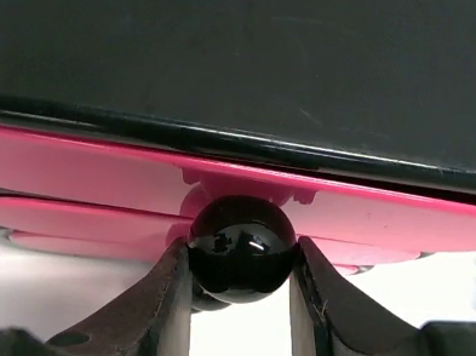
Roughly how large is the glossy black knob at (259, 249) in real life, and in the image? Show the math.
Actual span ≈ 2.9 cm
Opposite edges: (190, 249), (297, 249)
Apparent span = 297 - 190 = 107 px
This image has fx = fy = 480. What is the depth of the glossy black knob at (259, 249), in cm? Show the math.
Distance = focal length * actual span / apparent span = 480 * 2.9 / 107 = 13.0 cm
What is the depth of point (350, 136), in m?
0.114
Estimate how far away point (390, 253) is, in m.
0.198
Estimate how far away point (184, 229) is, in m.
0.175
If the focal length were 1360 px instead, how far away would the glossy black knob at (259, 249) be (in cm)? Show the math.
Distance = focal length * actual span / apparent span = 1360 * 2.9 / 107 = 36.9 cm
